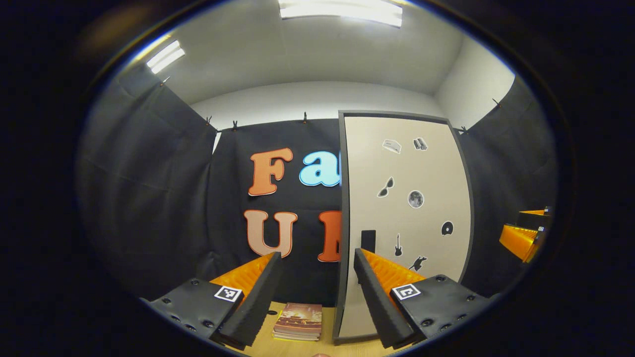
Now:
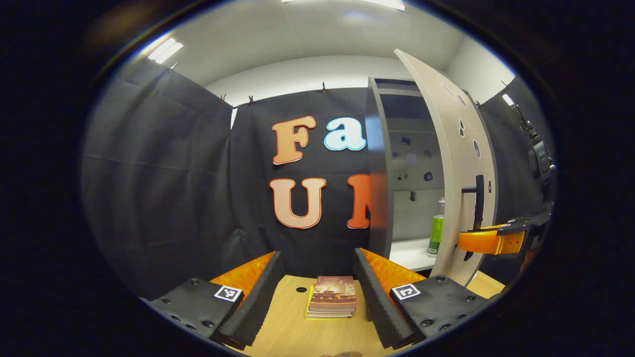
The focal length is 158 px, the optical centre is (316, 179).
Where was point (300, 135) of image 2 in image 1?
[276, 167]
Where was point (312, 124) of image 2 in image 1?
[289, 156]
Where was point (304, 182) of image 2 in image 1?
[277, 216]
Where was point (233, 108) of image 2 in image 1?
[217, 132]
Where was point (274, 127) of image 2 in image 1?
[252, 157]
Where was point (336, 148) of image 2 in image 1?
[310, 184]
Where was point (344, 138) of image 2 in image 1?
[319, 173]
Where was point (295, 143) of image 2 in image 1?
[271, 175]
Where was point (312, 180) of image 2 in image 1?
[284, 214]
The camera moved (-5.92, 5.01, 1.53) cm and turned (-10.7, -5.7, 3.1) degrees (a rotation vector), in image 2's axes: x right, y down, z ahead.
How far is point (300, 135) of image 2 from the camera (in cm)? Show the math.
Match in image 1: (276, 167)
Lens distortion: too large to triangulate
Depth ~ 89.1 cm
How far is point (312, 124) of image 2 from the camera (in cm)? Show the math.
Match in image 1: (289, 156)
Lens distortion: too large to triangulate
Depth ~ 88.9 cm
